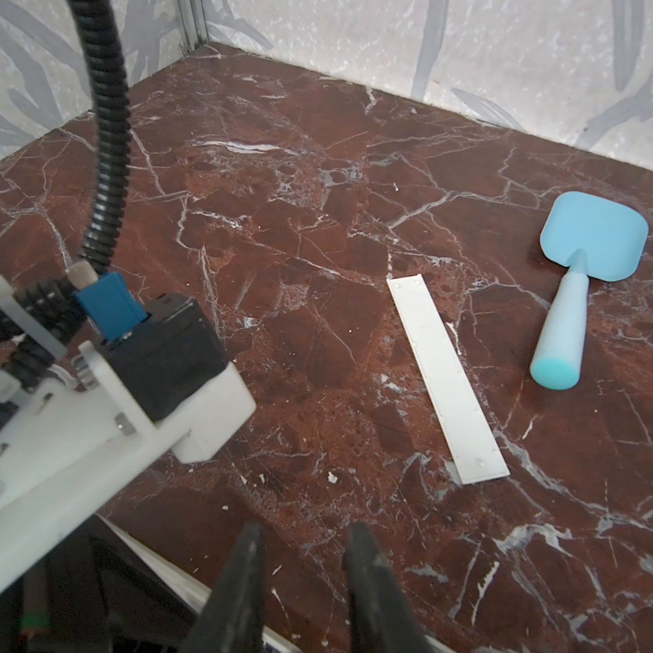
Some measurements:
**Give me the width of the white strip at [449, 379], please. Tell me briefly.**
Looks like 2.8 cm.

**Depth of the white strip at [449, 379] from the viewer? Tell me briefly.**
The white strip at [449, 379] sits about 24.9 cm away.

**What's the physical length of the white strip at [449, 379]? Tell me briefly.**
It's about 14.8 cm long.

